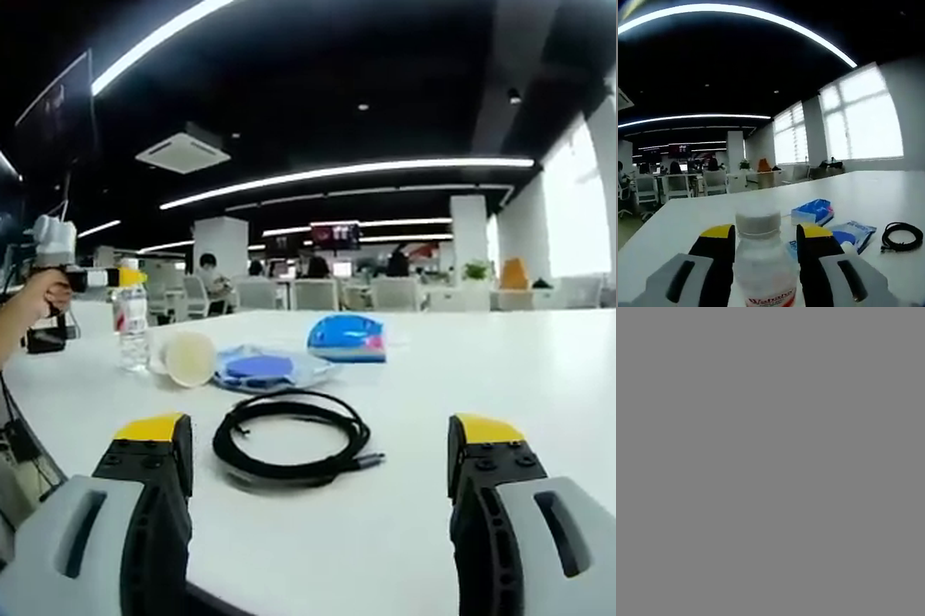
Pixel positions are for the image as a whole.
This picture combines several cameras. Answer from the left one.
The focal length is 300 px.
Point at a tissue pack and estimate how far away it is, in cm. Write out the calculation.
Location: (346, 338)
Endpoints: (307, 338), (383, 338)
Apparent span = 383 - 307 = 76 px
Physical span ≈ 13.5 cm
Depth = focal length × physical span / apparent span = 300 × 13.5 / 76 = 53.3 cm
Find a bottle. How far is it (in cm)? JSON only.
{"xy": [132, 327], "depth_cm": 37.9}
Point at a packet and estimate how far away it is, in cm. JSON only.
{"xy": [258, 366], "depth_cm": 40.5}
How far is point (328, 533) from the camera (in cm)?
12.0
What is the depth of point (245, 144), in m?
3.555
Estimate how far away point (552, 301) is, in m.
2.023
